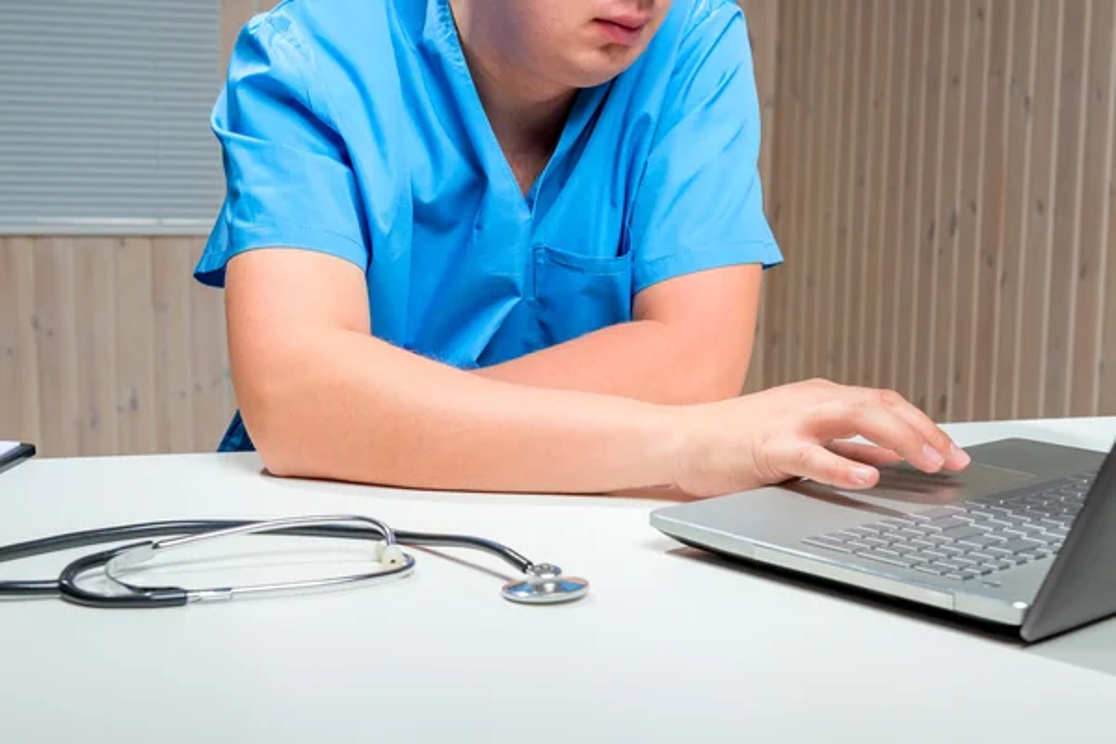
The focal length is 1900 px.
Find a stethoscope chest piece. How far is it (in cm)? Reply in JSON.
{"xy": [545, 586], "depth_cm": 101.2}
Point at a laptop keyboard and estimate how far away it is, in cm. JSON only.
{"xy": [971, 532], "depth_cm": 105.1}
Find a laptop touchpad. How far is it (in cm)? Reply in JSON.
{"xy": [938, 484], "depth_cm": 117.1}
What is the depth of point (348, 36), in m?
1.540
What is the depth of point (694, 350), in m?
1.479
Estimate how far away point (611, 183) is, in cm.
163.8
